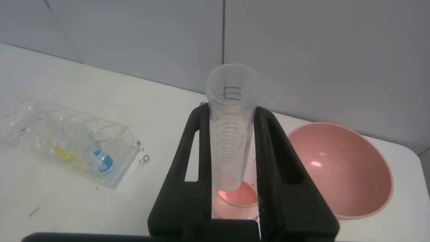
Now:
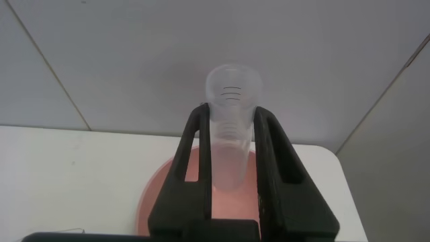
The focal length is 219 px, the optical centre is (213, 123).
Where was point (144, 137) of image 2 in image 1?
hidden
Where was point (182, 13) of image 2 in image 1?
[333, 35]
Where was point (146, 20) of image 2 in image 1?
[306, 36]
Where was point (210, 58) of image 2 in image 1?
[339, 65]
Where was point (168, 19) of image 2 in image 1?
[321, 37]
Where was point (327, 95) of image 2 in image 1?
[423, 106]
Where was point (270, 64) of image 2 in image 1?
[383, 76]
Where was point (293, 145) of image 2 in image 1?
[378, 141]
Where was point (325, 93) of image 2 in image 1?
[422, 104]
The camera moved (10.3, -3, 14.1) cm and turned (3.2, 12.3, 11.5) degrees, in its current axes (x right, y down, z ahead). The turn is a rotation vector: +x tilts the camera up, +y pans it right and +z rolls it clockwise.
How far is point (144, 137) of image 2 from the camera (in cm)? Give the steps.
Same point in image 1: hidden, so can't triangulate
Estimated depth ≈ 33.7 cm
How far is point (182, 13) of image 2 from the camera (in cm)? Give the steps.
Same point in image 1: (333, 35)
Lens distortion: small
Without the rotation = (333, 35) rotated by (-3.2, -12.3, -11.5) degrees = (260, 40)
Shift in x = 260 - 182 = 78 px
Pixels from centre = 260 - 213 = 47 px
Depth = (focal length × move right - pixels from centre × move ahead) / shift = (219 × 10.3 - 47 × 14.1) / 78 = (2255.7 - 662.7) / 78 = 1593 / 78 = 20.4 cm
